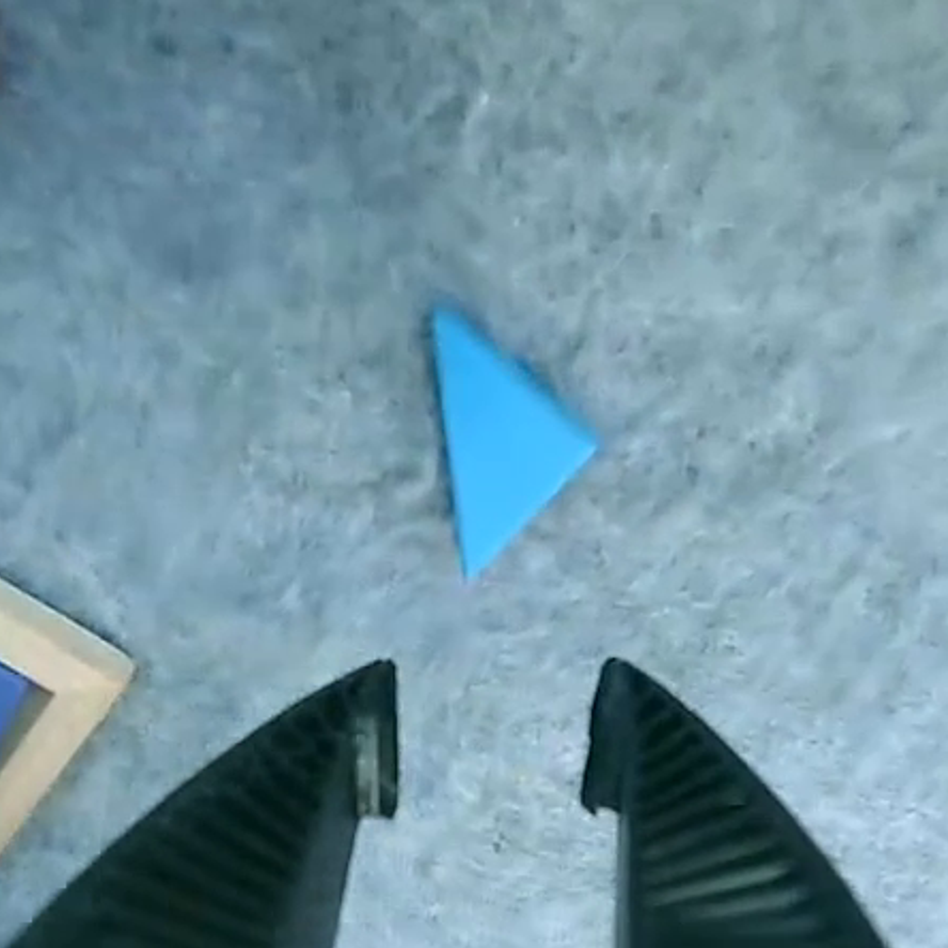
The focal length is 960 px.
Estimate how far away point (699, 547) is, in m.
0.176
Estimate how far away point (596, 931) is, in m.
0.216
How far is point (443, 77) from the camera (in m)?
0.147
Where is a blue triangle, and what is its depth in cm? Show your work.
Position in the image: (515, 443)
Edge pixels: (448, 445), (585, 427)
Size in the image = √((585 - 448)² + (445 - 427)²) = 138 px
Real size ≈ 2.3 cm
Depth = focal length · real size / size in the image = 960 · 2.3 / 138 = 16.0 cm
